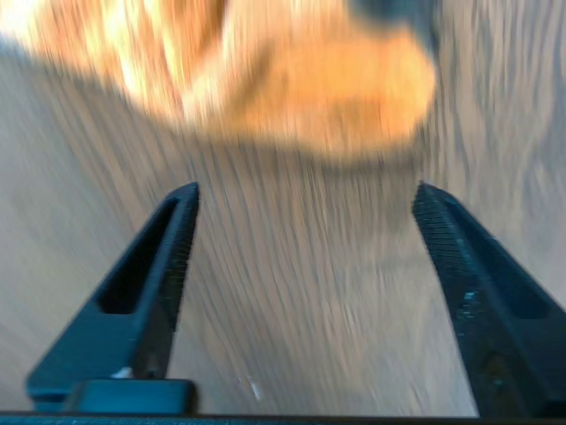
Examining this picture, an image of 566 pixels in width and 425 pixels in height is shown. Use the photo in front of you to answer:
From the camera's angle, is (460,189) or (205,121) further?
(460,189)

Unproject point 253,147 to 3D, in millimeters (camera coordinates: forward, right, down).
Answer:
(193, -15, -33)

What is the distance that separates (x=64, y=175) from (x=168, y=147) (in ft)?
0.218

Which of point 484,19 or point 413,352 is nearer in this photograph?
point 484,19

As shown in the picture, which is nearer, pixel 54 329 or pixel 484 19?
pixel 484 19

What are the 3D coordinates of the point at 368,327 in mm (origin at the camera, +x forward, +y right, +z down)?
(276, 62, 84)

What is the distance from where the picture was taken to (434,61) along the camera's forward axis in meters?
0.162

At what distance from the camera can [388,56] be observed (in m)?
0.158

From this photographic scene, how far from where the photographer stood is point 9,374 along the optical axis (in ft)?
1.180

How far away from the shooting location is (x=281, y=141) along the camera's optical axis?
189 millimetres

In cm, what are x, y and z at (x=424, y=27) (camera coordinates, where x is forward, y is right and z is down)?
(15.4, 5.8, -7.6)

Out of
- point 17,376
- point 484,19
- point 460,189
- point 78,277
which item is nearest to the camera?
point 484,19

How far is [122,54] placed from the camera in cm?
15.9

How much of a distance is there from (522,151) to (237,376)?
0.275 metres

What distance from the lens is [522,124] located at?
0.580ft

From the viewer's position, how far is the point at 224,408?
14.71 inches

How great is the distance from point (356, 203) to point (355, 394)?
20.9 cm

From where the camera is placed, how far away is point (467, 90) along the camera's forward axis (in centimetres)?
16.9

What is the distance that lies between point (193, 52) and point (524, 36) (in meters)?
0.137

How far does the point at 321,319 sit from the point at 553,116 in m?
0.185

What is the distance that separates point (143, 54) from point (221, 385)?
0.948ft

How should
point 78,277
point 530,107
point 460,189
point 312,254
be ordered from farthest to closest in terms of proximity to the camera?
1. point 78,277
2. point 312,254
3. point 460,189
4. point 530,107

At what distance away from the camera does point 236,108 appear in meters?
0.172
